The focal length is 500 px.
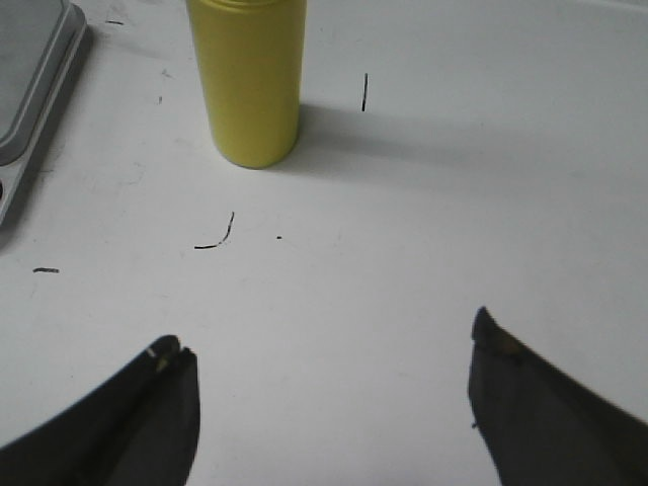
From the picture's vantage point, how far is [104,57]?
393 mm

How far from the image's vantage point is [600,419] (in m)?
0.075

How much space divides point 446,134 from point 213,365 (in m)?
0.243

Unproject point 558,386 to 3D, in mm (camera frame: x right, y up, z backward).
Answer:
(40, -26, -85)

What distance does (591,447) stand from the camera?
0.068 metres

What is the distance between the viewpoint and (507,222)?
363mm

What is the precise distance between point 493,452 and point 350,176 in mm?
279

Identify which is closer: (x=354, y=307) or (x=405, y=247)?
(x=354, y=307)

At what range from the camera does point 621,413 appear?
7.7 cm

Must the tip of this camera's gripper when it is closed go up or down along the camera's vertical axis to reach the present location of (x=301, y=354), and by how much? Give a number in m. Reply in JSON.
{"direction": "down", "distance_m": 0.045}

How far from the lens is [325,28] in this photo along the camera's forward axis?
42.8cm

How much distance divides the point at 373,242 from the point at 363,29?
0.652 feet

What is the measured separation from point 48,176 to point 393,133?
0.250 meters

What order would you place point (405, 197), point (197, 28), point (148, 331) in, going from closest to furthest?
point (197, 28) < point (148, 331) < point (405, 197)

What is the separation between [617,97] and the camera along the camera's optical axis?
422 mm

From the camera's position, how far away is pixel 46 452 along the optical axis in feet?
0.229

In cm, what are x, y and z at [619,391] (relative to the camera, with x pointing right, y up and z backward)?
(18.8, -10.1, -31.8)

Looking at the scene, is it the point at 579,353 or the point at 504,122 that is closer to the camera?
the point at 579,353

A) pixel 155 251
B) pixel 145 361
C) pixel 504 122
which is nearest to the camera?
pixel 145 361

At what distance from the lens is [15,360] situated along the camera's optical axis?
295 millimetres

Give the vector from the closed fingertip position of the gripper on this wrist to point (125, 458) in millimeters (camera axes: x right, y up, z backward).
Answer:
(-34, -4, 36)

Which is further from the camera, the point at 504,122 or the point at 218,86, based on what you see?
the point at 504,122

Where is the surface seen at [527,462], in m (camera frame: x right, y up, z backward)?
(0.036, -0.040, -0.088)

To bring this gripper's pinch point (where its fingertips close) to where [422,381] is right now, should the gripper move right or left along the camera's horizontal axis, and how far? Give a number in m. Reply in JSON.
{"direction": "right", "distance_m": 0.060}

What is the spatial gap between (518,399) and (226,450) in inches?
9.23

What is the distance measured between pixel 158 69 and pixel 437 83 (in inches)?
8.84

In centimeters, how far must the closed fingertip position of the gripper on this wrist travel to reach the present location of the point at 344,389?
19.9
